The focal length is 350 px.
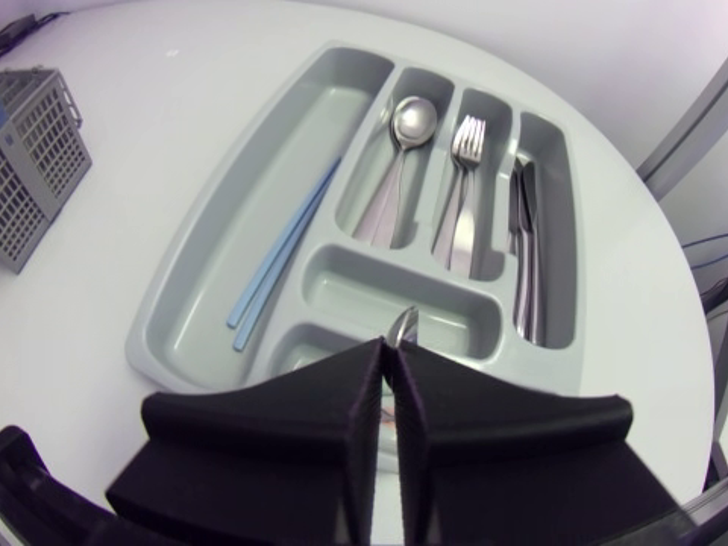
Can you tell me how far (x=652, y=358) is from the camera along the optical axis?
256 mm

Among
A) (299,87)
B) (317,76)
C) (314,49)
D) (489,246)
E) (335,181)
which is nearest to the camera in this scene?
(335,181)

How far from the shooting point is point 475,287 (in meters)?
0.210

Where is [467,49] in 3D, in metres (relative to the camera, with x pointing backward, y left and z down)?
(-0.488, -0.174, -0.389)

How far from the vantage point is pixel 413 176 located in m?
0.305

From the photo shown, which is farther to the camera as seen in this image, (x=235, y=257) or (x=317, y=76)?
(x=317, y=76)

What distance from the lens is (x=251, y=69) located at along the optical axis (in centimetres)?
36.6

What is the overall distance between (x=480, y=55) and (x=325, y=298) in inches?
20.31

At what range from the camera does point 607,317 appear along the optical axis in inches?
10.67

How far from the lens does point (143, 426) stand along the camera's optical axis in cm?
17.9

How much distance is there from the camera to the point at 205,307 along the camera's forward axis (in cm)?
22.3

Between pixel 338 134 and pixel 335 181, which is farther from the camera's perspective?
pixel 338 134

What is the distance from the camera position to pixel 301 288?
0.647 feet

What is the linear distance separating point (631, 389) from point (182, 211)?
431 millimetres

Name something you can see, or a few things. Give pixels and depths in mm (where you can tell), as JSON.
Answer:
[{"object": "organizer", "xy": [202, 296], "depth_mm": 226}, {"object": "fork", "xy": [469, 144], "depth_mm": 325}, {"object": "spoon", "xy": [410, 123], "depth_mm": 317}, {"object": "basket", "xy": [12, 160]}]

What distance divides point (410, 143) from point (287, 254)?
0.163 m

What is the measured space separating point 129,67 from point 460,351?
0.556 meters

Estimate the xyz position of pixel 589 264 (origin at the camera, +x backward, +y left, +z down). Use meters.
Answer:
(-0.298, -0.228, -0.006)
